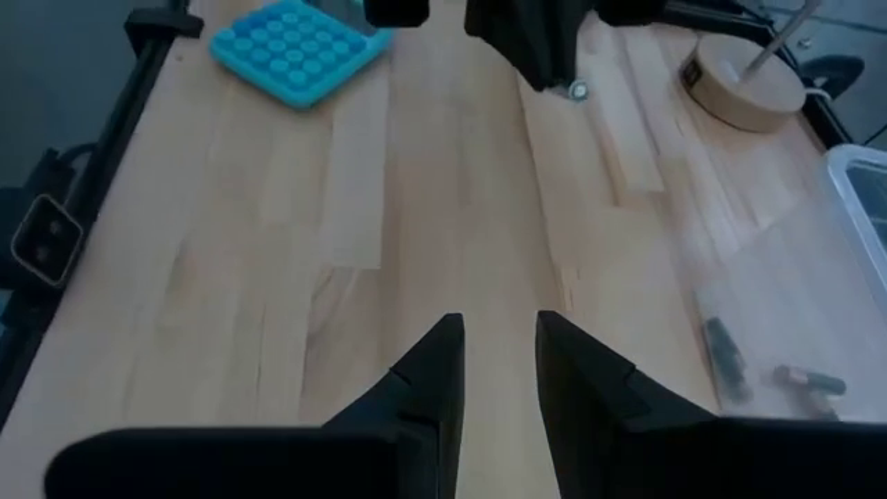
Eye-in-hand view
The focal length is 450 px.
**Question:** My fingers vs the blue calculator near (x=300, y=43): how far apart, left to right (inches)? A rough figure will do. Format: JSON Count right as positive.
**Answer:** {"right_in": -6}

